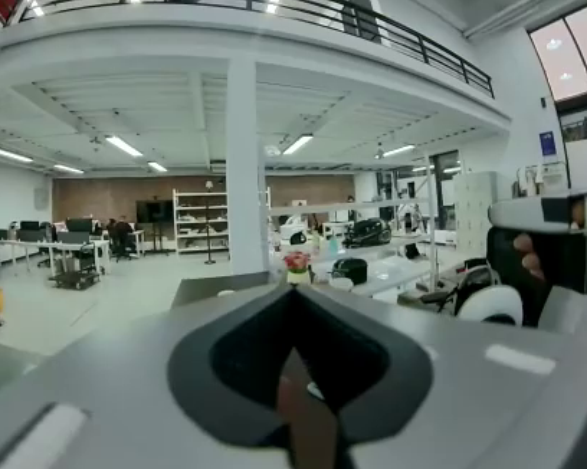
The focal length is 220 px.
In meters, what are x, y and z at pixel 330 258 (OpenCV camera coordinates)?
(0.295, 0.197, 1.787)

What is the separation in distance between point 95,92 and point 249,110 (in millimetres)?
2047

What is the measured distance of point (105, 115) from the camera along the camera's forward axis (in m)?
2.14

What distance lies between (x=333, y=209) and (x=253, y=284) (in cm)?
92.8

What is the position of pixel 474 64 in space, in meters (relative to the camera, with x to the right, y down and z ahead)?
(3.939, -3.352, 2.889)

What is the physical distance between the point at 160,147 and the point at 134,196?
83.61 inches

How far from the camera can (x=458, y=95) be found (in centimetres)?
217.1

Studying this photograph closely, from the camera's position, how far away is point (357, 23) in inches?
66.44

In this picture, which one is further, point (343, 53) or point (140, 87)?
point (140, 87)

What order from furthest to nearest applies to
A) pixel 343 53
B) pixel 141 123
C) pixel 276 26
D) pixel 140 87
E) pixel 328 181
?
pixel 328 181 → pixel 141 123 → pixel 140 87 → pixel 343 53 → pixel 276 26

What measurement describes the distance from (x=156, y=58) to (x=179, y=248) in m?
5.14

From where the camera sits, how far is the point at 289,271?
3.732ft

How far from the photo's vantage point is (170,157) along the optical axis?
4.57 metres

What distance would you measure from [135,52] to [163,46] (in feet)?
0.67

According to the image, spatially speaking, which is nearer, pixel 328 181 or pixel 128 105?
pixel 128 105

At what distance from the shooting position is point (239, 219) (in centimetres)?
144.2

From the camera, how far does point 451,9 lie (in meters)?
2.21

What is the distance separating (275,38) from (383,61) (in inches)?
43.51

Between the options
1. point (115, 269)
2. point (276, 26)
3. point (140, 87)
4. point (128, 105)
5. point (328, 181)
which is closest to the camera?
point (276, 26)

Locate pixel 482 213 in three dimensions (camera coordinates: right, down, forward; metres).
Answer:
(3.875, -0.230, 3.680)

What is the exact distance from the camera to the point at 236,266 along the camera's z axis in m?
1.48

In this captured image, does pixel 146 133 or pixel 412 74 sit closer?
pixel 412 74

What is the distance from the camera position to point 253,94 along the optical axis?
4.337 feet
